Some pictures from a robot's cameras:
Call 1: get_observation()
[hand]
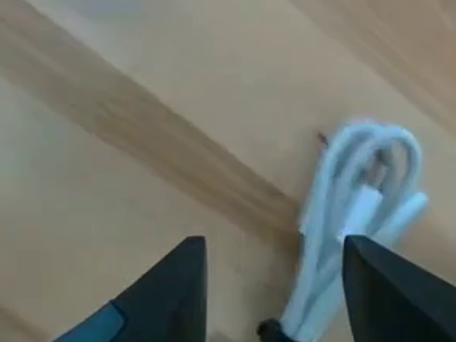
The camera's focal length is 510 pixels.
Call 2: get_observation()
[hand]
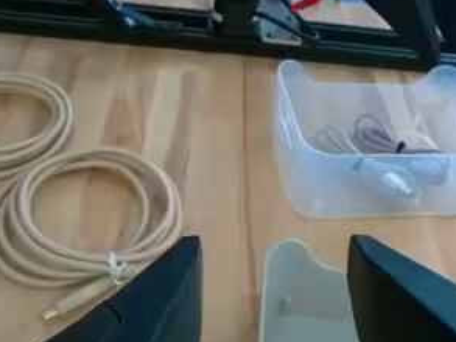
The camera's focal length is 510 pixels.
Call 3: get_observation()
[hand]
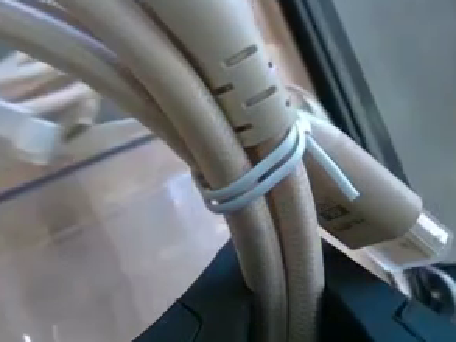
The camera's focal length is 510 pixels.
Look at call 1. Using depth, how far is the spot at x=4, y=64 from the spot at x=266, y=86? 7.2 cm
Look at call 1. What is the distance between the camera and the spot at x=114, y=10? 14.0 cm
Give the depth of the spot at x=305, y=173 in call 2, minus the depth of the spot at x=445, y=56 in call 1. 25.1 cm
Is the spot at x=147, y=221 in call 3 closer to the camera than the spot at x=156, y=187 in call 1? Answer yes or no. no
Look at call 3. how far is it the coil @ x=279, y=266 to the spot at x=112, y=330 24.2 cm
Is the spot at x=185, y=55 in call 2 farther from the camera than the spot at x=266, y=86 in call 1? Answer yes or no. yes
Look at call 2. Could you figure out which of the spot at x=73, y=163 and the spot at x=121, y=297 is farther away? the spot at x=73, y=163
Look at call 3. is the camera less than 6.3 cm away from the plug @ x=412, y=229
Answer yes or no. no
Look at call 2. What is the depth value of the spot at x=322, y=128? 52.2 cm
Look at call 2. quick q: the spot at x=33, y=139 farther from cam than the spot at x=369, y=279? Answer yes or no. yes
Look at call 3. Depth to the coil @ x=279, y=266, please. 8.2 cm
